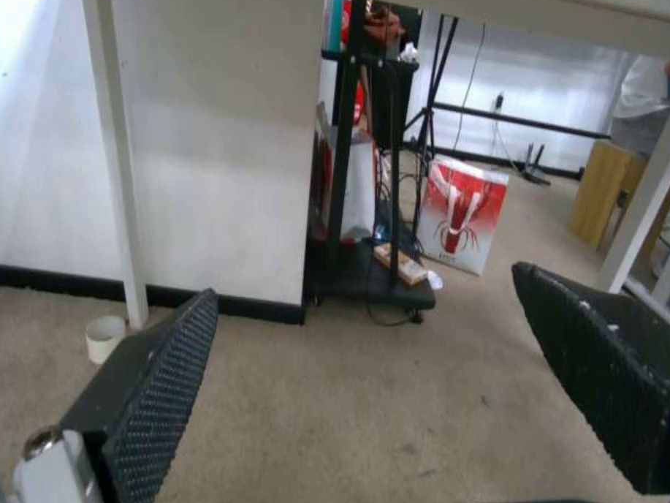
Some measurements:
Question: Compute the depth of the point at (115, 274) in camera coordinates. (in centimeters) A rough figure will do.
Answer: The depth is 99 cm.

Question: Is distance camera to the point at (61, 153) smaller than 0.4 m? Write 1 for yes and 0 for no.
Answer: 0

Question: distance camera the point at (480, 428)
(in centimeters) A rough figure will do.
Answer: It's 86 cm away.

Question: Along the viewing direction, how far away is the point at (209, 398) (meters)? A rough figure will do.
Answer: The point at (209, 398) sits about 0.81 m away.

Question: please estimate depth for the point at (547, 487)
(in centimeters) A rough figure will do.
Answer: Its depth is about 76 cm.

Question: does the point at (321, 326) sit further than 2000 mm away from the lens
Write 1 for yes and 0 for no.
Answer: 0

